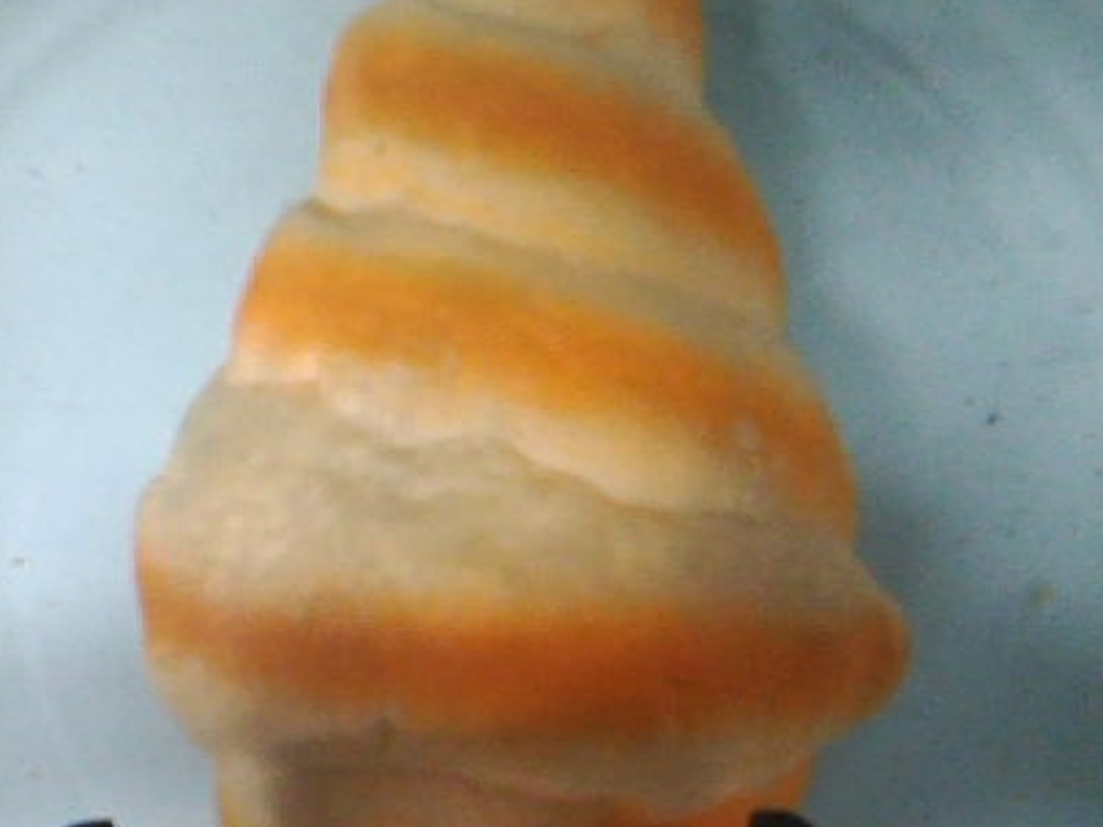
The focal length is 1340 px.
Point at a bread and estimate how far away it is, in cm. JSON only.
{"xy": [514, 610], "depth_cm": 12.0}
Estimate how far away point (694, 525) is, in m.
0.125
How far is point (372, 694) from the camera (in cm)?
12.1
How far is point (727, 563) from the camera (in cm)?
12.5
